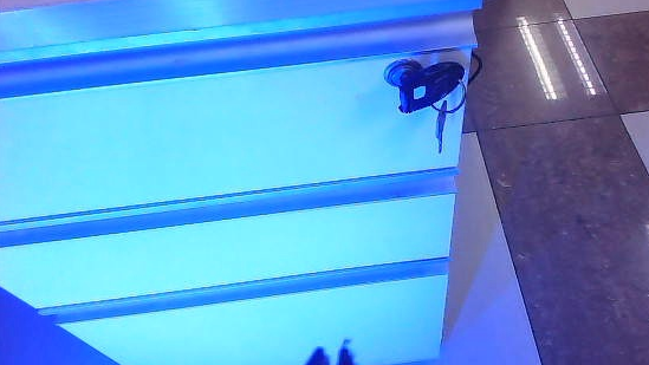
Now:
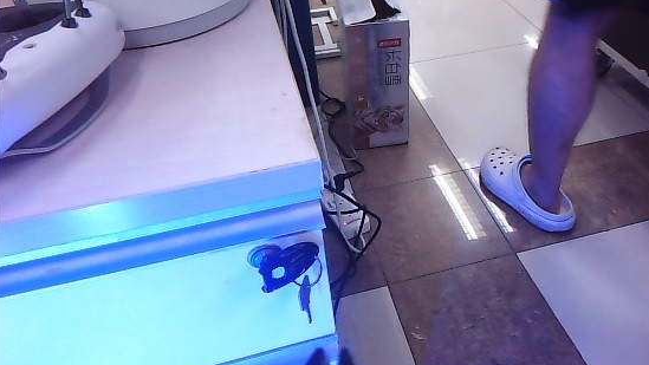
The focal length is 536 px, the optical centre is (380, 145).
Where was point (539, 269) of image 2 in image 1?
[643, 134]
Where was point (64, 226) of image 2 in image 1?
[195, 8]
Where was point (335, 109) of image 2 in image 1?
out of view
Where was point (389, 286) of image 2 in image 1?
[478, 133]
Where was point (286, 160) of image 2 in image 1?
out of view
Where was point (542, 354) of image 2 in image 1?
[631, 217]
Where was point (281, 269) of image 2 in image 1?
[423, 89]
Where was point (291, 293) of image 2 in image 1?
[427, 118]
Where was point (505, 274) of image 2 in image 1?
[603, 135]
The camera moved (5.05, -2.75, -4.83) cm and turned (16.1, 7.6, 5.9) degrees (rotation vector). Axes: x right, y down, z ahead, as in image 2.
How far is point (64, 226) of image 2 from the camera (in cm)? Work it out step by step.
Match in image 1: (195, 8)
Lens distortion: small
Corrected for the turn = (195, 8) rotated by (-16.1, -7.6, -5.9) degrees = (111, 182)
Parallax in x = 111 - 64 = 47 px
Pixels from centre = 111 - 380 = -269 px
Depth = (focal length × move right - pixels from centre × move ahead) / parallax = (536 × 5.05 - (-269) × (-4.83)) / 47 = (2706.8 - 1299.27) / 47 = 1407.53 / 47 = 29.9 cm
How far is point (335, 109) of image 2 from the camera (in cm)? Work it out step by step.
Match in image 1: out of view, so can't triangulate
Depth ≈ 172.7 cm
